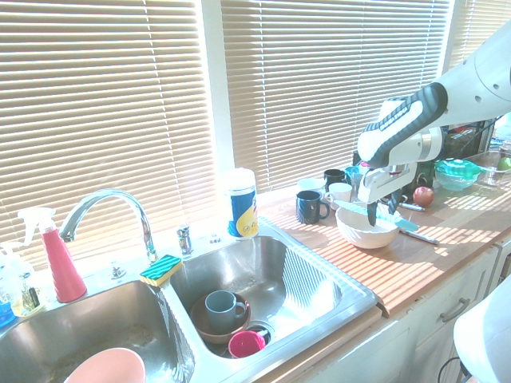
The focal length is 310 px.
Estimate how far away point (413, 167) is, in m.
0.853
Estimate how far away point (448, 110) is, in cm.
49.0
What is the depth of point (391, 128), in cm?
59.2
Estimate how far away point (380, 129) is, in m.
0.622
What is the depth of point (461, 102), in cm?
47.5
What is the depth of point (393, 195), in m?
0.893
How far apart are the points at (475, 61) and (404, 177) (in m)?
0.438
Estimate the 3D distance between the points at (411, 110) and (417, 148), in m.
0.140
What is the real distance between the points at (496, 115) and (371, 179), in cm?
32.1
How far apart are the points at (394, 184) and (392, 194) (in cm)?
6.6
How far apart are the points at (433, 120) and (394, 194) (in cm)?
40.8
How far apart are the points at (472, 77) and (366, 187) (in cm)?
36.9
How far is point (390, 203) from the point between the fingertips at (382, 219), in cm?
5.5
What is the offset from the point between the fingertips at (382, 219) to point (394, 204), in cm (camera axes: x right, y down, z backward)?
3.3, -4.4, 0.4
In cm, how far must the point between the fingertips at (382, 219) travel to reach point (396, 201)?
6.6
